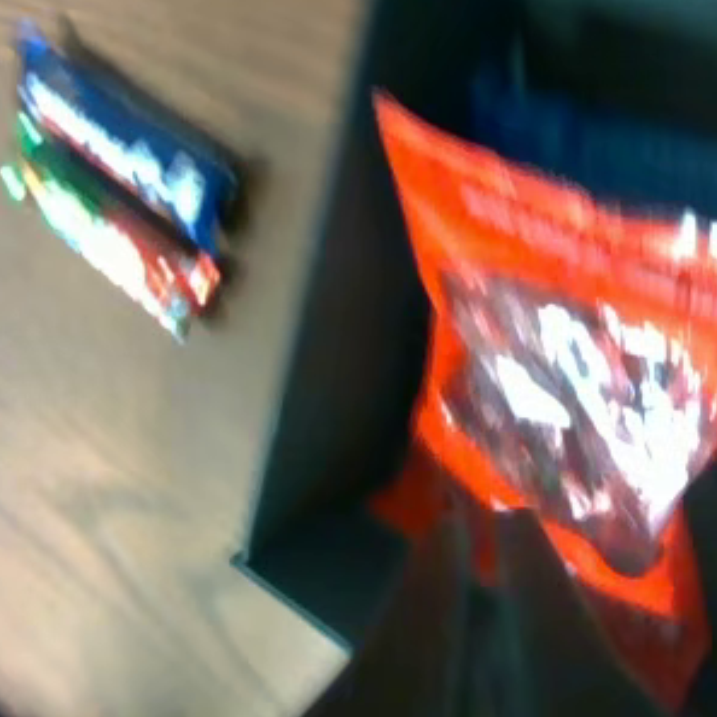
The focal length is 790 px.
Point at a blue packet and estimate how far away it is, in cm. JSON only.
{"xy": [150, 150], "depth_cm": 31.2}
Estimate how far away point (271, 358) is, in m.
0.317
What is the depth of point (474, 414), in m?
0.203
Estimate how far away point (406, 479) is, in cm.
26.3
